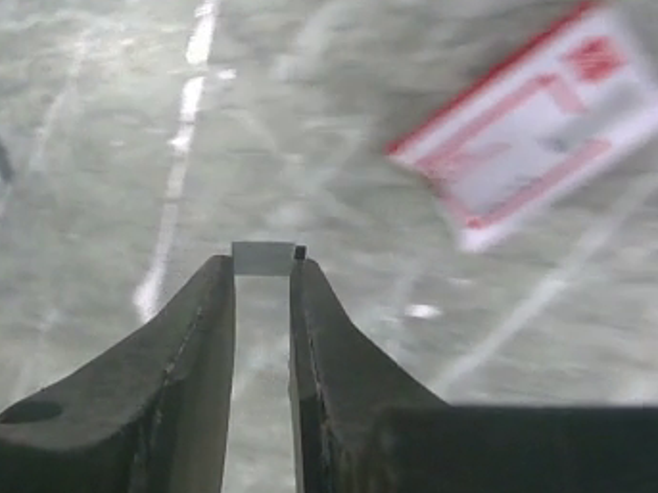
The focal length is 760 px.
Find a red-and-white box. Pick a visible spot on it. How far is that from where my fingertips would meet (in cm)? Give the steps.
Where the fingertips would meet: at (261, 276), depth ≈ 14.9 cm
Red-and-white box: at (574, 100), depth ≈ 19.8 cm
Forward = object depth - fingertip depth = 19.8 - 14.9 = 4.9 cm
Right of the fingertips ≈ 8.1 cm
Down from the fingertips ≈ -4.0 cm
Total distance = √(forward² + right² + down²) = √(4.9² + 8.1² + (-4.0)²) = 10.3 cm
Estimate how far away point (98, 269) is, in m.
0.239
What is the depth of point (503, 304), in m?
0.237
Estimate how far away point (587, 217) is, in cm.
22.4
